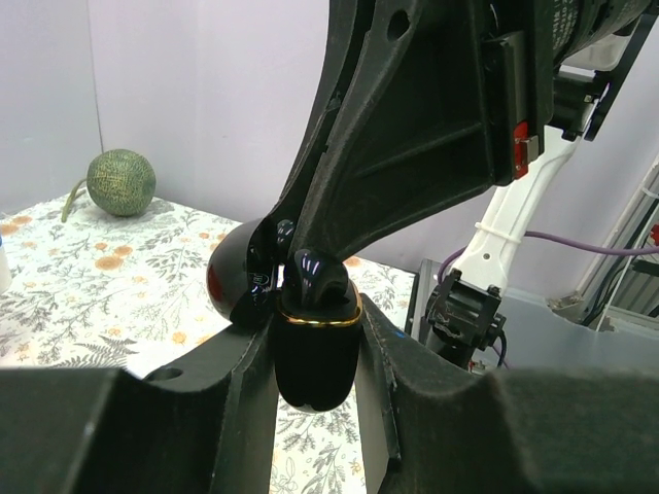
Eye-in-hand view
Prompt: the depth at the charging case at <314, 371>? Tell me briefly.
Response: The charging case at <314, 371> appears at a camera distance of 10.2 centimeters.

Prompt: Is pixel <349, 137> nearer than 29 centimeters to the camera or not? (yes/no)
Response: Yes.

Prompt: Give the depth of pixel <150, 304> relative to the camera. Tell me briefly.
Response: Pixel <150, 304> is at a depth of 57.1 centimeters.

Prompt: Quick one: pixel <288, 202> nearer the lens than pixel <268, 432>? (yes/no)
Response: No.

